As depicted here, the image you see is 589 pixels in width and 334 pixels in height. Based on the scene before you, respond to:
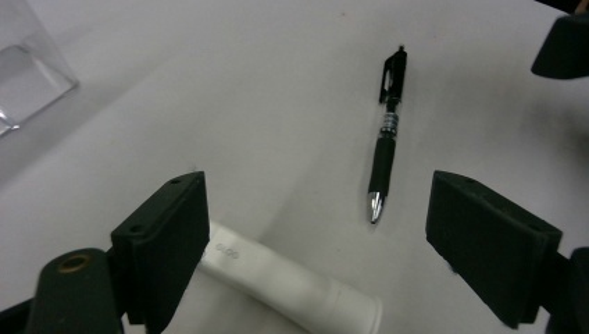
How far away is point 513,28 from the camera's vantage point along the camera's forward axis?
28.5 cm

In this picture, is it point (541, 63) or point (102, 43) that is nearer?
point (541, 63)

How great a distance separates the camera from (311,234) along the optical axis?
6.28 inches

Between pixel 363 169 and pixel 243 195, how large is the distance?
0.074m

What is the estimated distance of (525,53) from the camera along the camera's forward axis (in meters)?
0.267

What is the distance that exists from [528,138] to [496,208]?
19.2 centimetres

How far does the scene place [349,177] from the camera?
0.180 m

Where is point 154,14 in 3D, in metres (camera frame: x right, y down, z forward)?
(-0.107, -0.117, 0.229)

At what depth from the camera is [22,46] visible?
14.8cm

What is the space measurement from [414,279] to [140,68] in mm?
211

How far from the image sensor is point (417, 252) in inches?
6.39

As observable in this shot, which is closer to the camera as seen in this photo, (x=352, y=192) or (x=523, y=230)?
(x=523, y=230)

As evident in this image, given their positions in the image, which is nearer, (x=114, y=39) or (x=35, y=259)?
(x=35, y=259)

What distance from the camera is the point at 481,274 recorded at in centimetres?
7.4

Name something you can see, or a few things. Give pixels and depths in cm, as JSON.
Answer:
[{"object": "white tube", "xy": [278, 279], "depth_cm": 12.5}]

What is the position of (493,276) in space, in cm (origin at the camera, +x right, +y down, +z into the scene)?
(4.7, 2.6, 7.0)

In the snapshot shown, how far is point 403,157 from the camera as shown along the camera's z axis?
0.631 feet
